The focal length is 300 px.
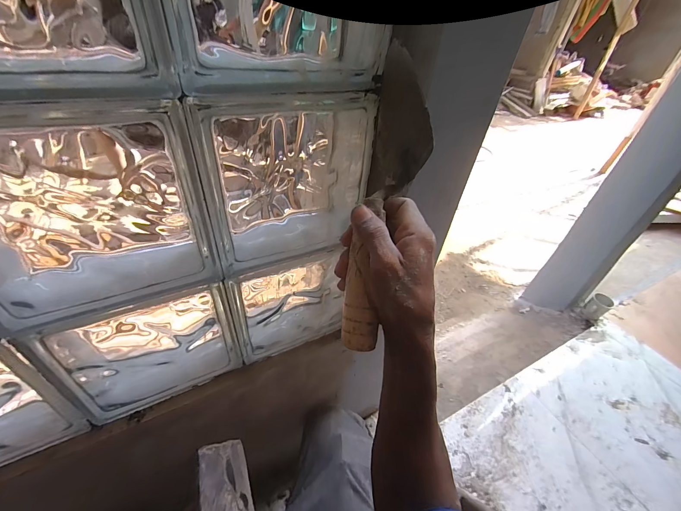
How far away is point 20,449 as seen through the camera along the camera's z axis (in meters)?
0.349

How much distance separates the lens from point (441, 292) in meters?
1.461

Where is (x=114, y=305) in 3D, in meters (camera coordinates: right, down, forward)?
(-0.224, 0.049, 0.294)

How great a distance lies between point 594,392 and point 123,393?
132.5 centimetres

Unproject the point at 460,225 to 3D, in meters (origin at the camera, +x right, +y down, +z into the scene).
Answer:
(0.909, -0.224, 2.250)

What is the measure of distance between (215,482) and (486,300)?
1.379m

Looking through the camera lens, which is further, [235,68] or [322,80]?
[322,80]

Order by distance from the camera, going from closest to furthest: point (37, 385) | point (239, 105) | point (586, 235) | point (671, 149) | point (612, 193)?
point (239, 105), point (37, 385), point (671, 149), point (612, 193), point (586, 235)

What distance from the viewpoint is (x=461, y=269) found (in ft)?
5.630

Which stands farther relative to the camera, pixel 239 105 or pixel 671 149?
pixel 671 149

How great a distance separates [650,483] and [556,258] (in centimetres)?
75.9

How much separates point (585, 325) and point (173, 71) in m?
1.586

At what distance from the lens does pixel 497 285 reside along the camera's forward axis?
1.567m

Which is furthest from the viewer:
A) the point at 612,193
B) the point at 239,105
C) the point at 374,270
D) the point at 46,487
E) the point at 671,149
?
the point at 612,193

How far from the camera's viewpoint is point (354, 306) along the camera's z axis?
0.247 meters

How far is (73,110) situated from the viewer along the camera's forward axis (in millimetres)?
201

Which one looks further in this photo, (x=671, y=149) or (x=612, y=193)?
(x=612, y=193)

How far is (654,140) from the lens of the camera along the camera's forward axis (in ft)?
2.938

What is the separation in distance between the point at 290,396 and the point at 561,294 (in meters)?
1.281

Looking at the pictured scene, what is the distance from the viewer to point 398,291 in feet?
0.724

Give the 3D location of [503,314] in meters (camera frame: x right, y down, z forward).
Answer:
(0.725, 0.261, 1.316)

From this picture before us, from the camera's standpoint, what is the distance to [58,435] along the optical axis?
363mm

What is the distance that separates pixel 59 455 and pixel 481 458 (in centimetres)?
90.2
